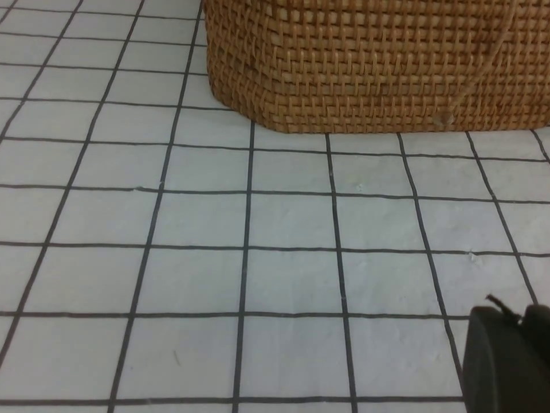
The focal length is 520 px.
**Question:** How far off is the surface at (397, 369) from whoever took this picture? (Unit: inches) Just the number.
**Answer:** 8.7

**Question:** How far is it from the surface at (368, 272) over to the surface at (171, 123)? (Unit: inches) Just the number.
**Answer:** 6.5

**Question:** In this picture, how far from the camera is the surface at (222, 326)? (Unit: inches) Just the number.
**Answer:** 9.3

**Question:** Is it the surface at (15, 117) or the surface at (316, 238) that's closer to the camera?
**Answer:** surface at (316, 238)

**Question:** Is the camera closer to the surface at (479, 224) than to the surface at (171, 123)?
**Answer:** yes

